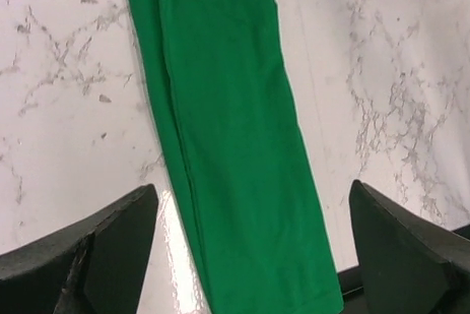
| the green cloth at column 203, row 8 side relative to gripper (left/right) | left |
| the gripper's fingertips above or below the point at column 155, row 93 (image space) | below |
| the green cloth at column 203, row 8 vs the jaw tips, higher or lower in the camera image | higher |
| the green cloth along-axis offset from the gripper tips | 28.3 centimeters |
